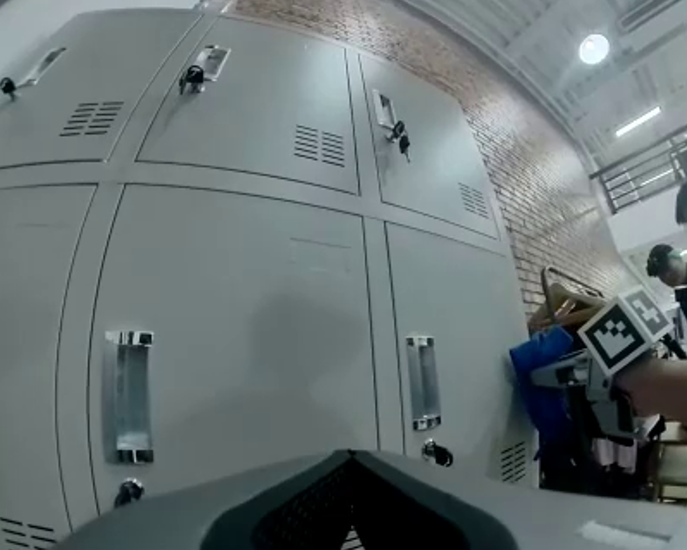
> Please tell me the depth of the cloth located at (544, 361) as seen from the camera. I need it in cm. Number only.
30.0
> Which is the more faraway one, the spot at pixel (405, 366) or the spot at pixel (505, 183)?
spot at pixel (505, 183)
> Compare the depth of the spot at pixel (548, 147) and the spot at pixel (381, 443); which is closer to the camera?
spot at pixel (381, 443)
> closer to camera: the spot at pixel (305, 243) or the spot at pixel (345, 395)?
spot at pixel (345, 395)
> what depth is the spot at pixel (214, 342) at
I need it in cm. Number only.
20.3
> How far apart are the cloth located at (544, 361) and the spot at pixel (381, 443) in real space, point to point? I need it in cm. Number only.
27.0
